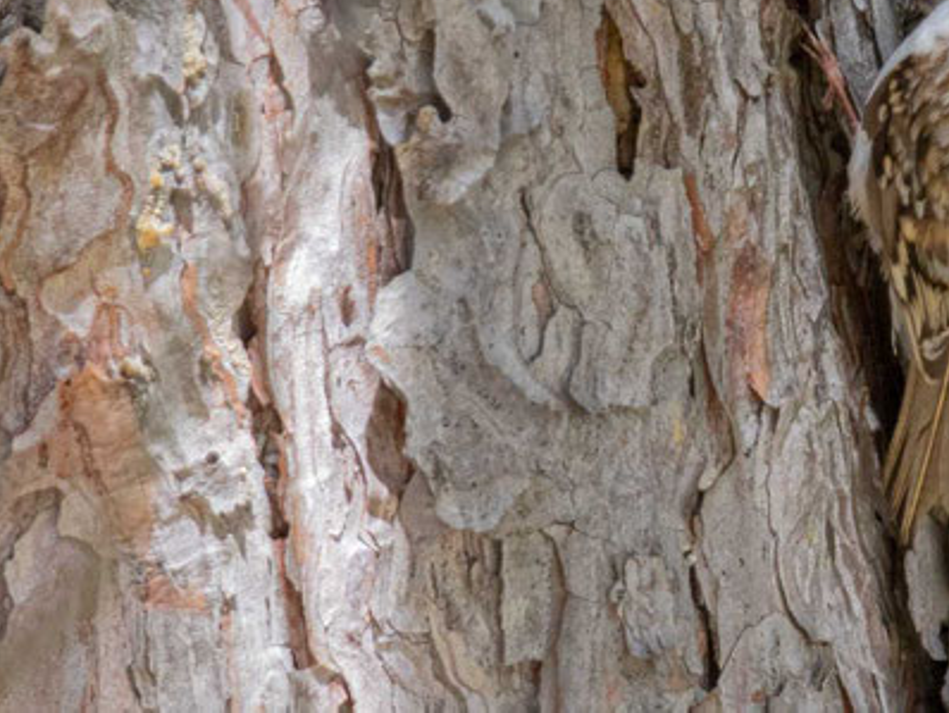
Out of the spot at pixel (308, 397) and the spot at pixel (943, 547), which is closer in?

The spot at pixel (308, 397)

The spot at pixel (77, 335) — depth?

39.6 centimetres

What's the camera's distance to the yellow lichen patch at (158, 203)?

40.0 centimetres

